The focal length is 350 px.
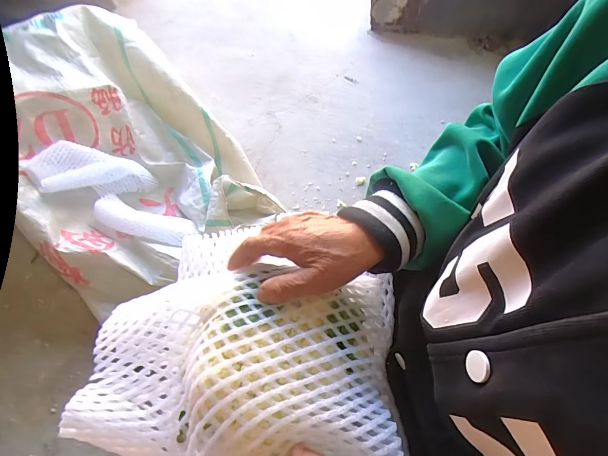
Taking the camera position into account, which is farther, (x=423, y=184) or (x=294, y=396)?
(x=423, y=184)

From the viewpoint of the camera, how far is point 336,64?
4.288ft

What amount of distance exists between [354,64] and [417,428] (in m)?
1.27

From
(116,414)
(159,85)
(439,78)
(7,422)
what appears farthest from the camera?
(439,78)

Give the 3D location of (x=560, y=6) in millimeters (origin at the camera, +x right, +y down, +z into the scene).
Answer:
(928, -801, 1254)

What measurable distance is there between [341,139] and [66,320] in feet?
3.04

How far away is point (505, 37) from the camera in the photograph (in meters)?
1.33

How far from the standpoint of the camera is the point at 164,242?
0.86 metres

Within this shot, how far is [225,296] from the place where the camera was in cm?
30.1

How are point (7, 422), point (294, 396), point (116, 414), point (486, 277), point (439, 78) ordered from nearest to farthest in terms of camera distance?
1. point (486, 277)
2. point (294, 396)
3. point (116, 414)
4. point (7, 422)
5. point (439, 78)

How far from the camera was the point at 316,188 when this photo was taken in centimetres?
104.1

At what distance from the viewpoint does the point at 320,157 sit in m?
1.09

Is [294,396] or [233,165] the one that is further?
[233,165]

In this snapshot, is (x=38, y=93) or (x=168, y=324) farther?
(x=38, y=93)

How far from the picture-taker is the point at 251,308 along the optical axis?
0.29m

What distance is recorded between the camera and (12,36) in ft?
2.86

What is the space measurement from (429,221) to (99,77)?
38.76 inches

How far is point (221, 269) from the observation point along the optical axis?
0.40 m

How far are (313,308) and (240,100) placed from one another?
3.595 ft

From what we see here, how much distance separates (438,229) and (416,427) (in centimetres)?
18.1

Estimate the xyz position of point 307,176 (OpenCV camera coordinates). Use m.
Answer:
(0.010, -0.157, 1.060)

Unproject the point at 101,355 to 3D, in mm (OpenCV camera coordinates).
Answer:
(-186, 117, 319)

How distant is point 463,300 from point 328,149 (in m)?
0.94
